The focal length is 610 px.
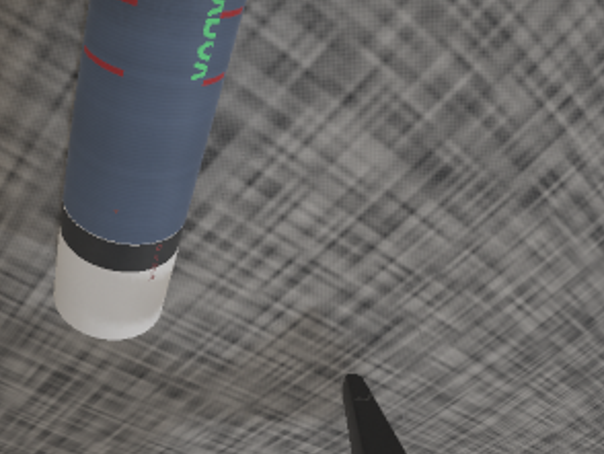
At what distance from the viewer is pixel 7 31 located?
0.09 meters

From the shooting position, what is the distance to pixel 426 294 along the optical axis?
138 millimetres

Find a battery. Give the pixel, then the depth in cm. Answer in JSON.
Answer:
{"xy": [144, 107], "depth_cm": 7.5}

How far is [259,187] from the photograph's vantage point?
0.368ft

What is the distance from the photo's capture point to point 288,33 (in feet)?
0.31

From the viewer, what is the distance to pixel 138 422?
0.513 feet

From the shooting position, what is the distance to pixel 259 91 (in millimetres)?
100

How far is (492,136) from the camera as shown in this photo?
0.11 m
